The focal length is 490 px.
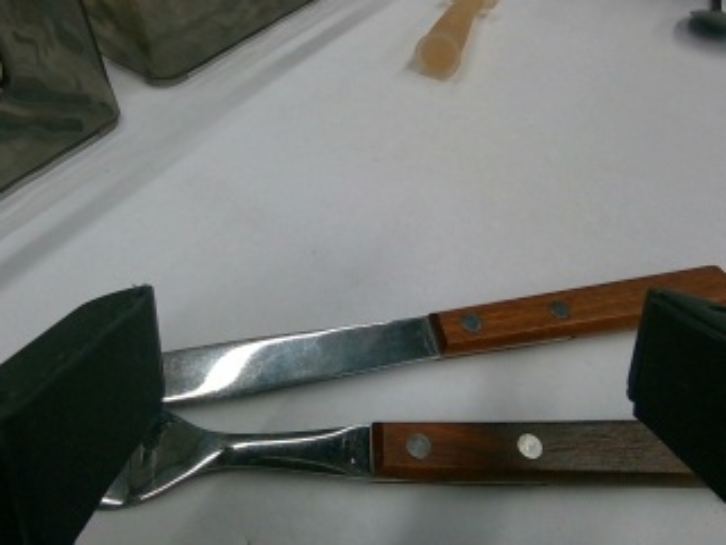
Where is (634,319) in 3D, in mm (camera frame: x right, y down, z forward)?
(79, 14, 145)

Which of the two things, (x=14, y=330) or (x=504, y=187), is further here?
(x=504, y=187)

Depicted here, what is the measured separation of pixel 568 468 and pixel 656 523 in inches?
1.10

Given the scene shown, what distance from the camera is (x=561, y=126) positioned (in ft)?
0.703

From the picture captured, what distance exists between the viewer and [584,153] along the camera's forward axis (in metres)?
0.204

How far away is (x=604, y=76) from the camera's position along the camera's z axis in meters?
0.243

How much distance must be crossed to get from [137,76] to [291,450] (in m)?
0.175

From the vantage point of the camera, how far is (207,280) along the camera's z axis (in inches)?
5.87

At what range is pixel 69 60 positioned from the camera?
0.159 m

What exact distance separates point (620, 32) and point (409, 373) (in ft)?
0.806

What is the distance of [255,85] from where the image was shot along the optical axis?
21.1cm

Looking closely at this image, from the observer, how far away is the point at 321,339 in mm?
138

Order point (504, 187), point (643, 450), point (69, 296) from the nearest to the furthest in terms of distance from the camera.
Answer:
1. point (643, 450)
2. point (69, 296)
3. point (504, 187)

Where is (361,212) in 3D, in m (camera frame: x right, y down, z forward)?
(-0.001, -0.021, 0.172)

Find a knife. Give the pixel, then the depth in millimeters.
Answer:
[439,334], 138 millimeters

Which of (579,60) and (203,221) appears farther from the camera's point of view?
(579,60)

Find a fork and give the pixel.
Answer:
(345,448)

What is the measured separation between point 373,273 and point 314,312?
0.077ft

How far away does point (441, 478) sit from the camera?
11.4 centimetres
